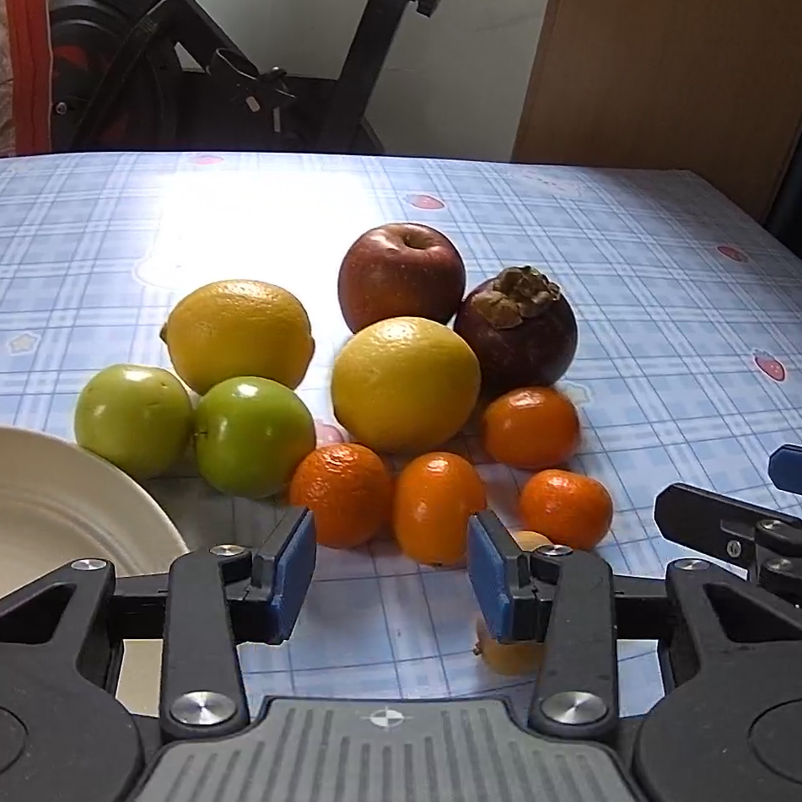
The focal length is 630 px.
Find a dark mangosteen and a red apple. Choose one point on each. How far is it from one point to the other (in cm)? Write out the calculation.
Dark mangosteen: pixel (515, 328), depth ≈ 27.3 cm
Red apple: pixel (400, 277), depth ≈ 28.4 cm
Difference in the image plane ≈ 5.6 cm
Depth difference = 28.4 - 27.3 = 1.1 cm
Total distance = √(difference in the image plane² + depth difference²) = √(5.6² + 1.1²) = 5.7 cm
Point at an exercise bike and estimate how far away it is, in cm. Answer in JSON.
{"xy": [375, 34], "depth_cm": 90.8}
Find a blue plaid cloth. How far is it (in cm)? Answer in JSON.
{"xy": [697, 325], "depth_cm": 38.2}
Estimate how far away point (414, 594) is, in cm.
21.9
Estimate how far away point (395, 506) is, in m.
0.221
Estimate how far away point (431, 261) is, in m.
0.288
